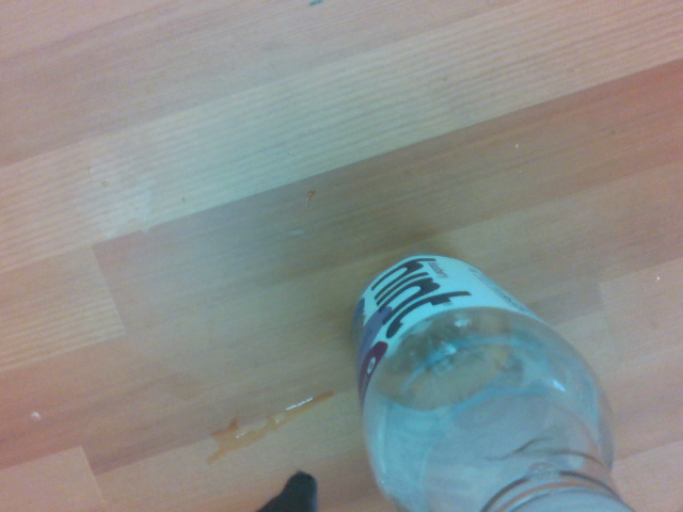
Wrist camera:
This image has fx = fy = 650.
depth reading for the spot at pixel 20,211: 28.2 centimeters
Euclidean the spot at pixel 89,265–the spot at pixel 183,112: 7.9 centimeters
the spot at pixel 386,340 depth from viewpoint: 19.5 centimeters
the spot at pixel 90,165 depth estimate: 28.1 centimeters
